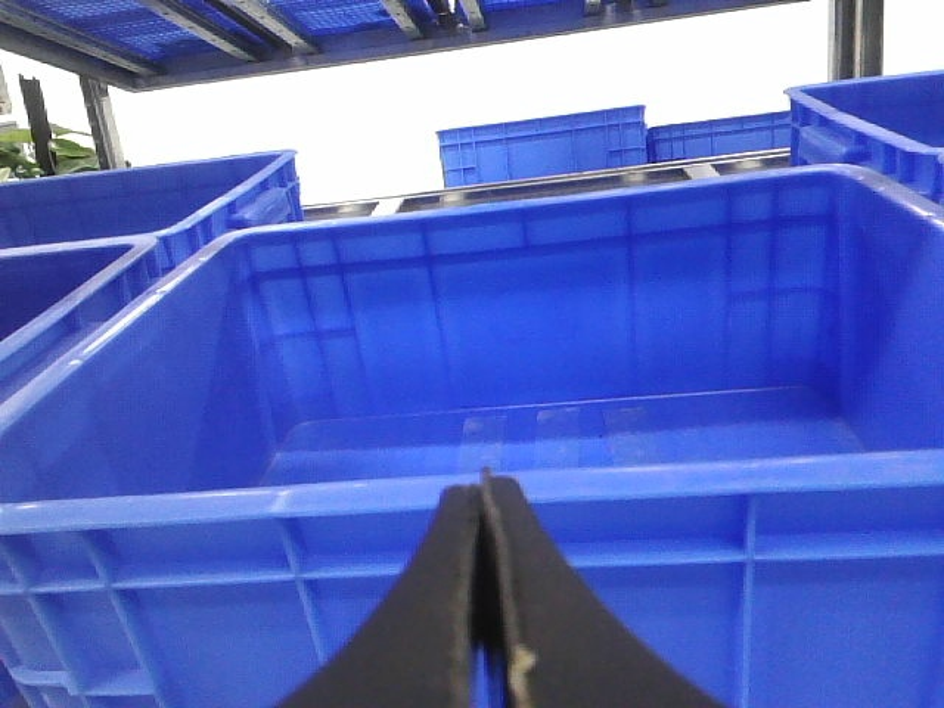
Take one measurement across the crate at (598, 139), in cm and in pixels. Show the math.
True span ≈ 39.5 cm
Opposite edges: (441, 160), (644, 134)
Apparent span = √((644 - 441)² + (160 - 134)²) = 205 px
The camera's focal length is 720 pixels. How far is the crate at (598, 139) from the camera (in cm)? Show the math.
Depth = focal length · true span / apparent span = 720 · 39.5 / 205 = 138.7 cm
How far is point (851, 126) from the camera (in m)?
0.562
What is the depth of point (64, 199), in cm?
84.6
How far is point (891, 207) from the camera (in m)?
0.391
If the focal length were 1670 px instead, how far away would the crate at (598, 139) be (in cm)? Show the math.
Depth = focal length · true span / apparent span = 1670 · 39.5 / 205 = 321.8 cm
